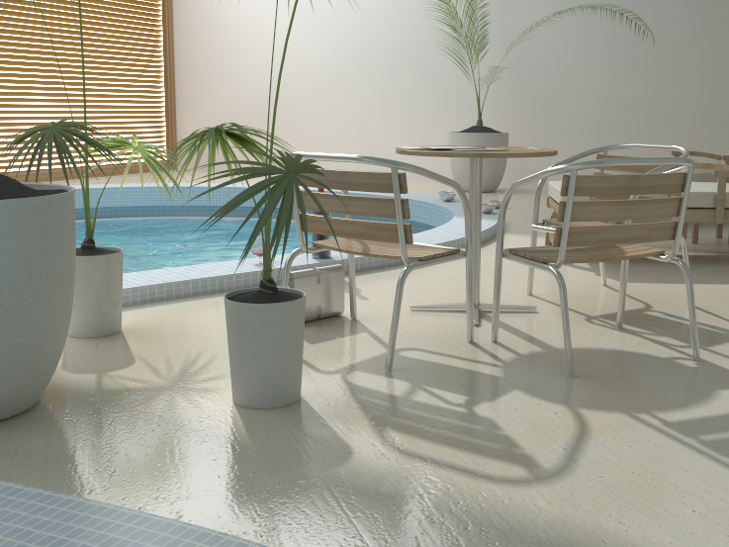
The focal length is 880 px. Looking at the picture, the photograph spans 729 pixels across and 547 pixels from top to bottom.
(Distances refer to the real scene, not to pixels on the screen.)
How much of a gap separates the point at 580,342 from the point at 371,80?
26.6 feet

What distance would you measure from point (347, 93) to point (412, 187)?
1898mm

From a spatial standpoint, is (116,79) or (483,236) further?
(116,79)

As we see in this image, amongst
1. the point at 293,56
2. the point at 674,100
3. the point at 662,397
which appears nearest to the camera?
the point at 662,397

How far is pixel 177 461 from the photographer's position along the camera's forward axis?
2.27 meters

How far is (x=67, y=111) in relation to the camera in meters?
11.0

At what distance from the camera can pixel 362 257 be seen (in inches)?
191

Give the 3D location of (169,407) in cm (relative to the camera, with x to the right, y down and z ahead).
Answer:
(-58, 40, 268)

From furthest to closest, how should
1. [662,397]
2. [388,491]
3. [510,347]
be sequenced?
1. [510,347]
2. [662,397]
3. [388,491]

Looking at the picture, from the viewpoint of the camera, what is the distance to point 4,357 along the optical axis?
245cm

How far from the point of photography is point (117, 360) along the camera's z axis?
3168 millimetres

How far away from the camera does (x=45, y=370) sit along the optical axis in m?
2.60

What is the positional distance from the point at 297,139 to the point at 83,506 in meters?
10.0

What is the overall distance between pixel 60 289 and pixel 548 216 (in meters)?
5.41

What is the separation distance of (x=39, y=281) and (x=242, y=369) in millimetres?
621

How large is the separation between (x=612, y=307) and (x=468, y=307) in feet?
3.18

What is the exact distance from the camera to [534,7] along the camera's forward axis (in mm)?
9879

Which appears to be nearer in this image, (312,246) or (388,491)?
(388,491)

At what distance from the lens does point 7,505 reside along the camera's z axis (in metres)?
1.85

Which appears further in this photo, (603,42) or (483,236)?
(603,42)

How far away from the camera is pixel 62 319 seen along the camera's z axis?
8.56 feet

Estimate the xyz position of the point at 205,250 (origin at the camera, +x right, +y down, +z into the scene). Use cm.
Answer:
(-128, -19, 716)

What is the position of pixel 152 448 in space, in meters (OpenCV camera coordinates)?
(-0.56, 0.46, 2.36)
